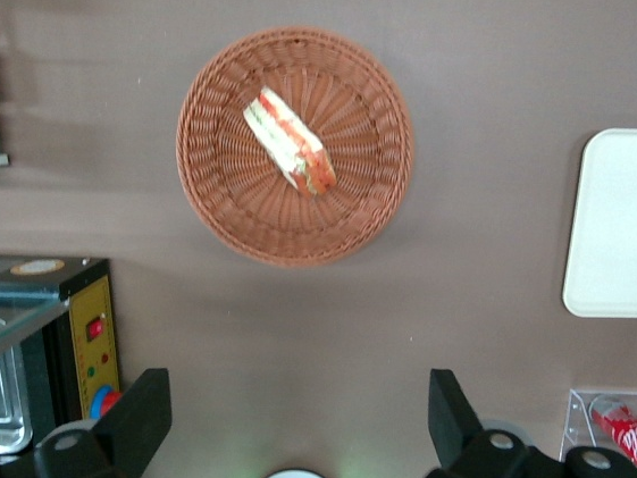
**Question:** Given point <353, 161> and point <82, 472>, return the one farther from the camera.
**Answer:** point <353, 161>

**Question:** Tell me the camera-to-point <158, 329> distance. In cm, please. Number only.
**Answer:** 67.8

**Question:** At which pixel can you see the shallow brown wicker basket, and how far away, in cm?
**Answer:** <220, 208>, 58.9 cm

